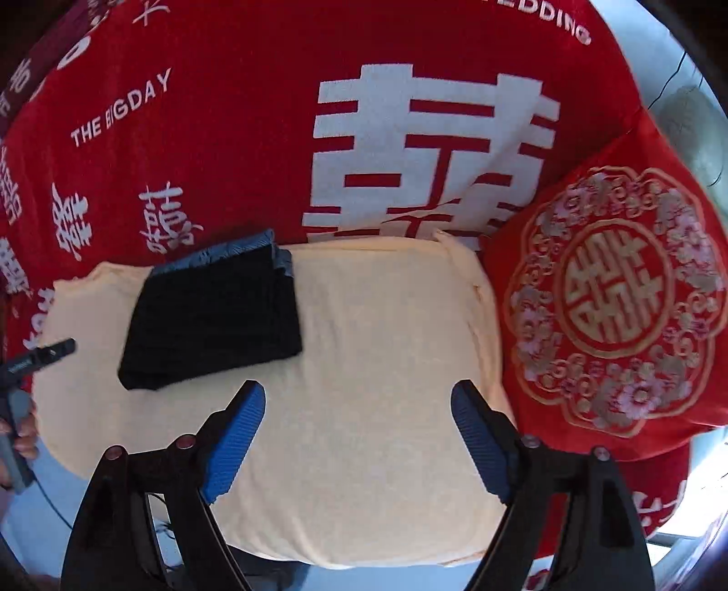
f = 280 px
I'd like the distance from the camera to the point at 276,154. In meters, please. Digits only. 0.324
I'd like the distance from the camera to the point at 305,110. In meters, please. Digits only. 0.282
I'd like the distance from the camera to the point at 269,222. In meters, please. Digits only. 0.407
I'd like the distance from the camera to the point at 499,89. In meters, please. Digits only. 0.233
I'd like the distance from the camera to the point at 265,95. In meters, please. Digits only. 0.265
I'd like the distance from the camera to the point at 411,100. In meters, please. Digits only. 0.268
